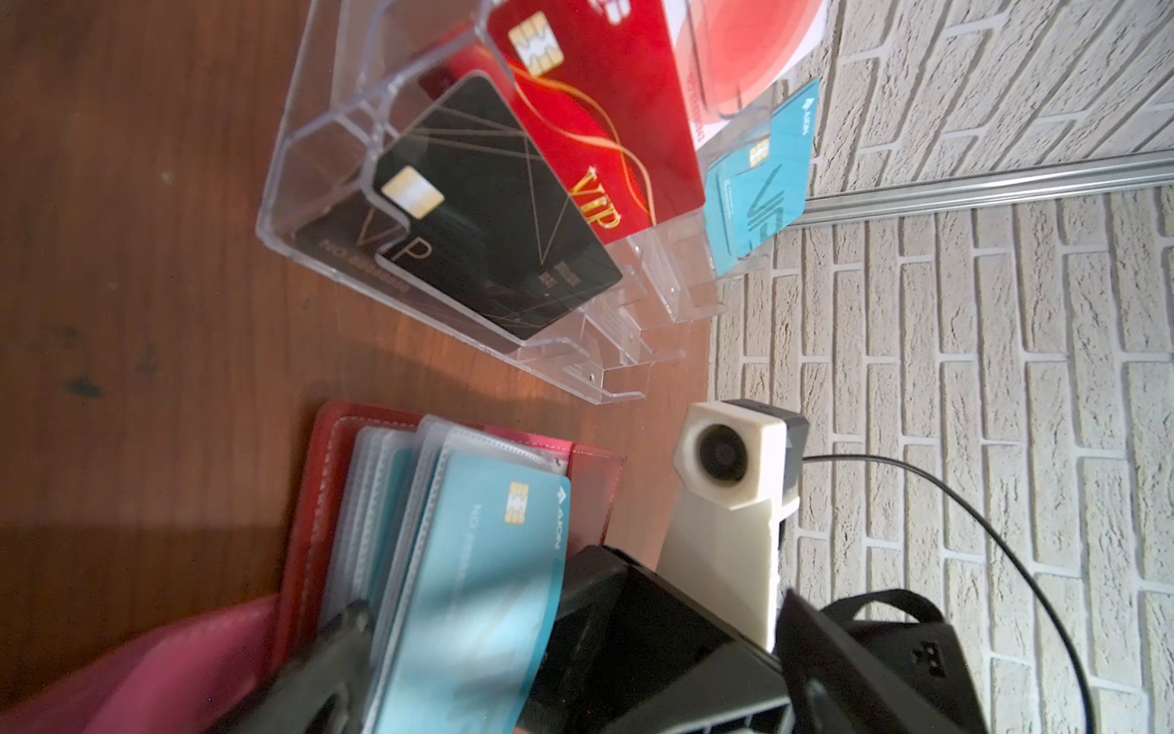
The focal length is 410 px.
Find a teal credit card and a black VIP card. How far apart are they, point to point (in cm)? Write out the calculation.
Teal credit card: at (479, 620), depth ≈ 10.2 cm
Black VIP card: at (499, 243), depth ≈ 11.3 cm
Offset across the image ≈ 9.0 cm
Depth offset = 11.3 - 10.2 = 1.1 cm
Total distance = √(offset across the image² + depth offset²) = √(9.0² + 1.1²) = 9.1 cm
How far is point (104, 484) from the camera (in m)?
0.068
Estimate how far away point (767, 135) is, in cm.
15.8
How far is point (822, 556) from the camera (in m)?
0.654
